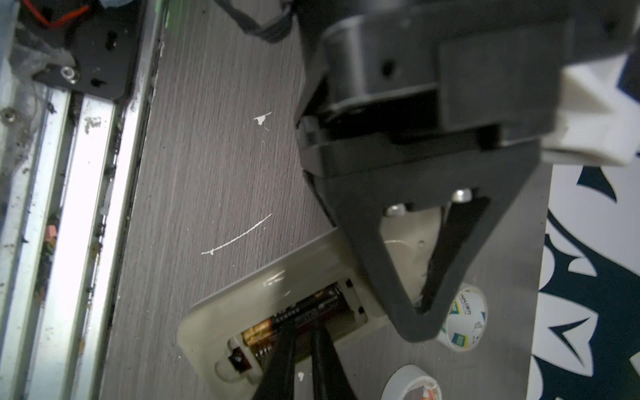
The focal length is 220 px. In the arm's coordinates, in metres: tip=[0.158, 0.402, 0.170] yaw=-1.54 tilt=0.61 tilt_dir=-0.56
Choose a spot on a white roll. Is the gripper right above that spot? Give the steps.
White roll: pixel (410, 378)
Going straight down, the gripper lands at: (249, 257)
Offset right in the image ≈ 0.217 m
Offset up in the image ≈ -0.169 m
Image right, in the arm's axes = (cos(yaw), sin(yaw)) = (cos(-1.54), sin(-1.54)) = (0.031, -1.000)
Image up, in the arm's axes = (-sin(yaw), cos(yaw)) = (1.000, 0.031)
Move = offset right × image right + offset up × image up = 0.217 × (0.031, -1.000) + (-0.169) × (1.000, 0.031) = (-0.162, -0.222) m
Target = tip + move = (0.158, 0.402) + (-0.162, -0.222) = (-0.004, 0.180) m
Length of the move = √((-0.162)² + (-0.222)²) = 0.275 m
Lined up (within 0.02 m)? 0.275 ≥ 0.02, so no
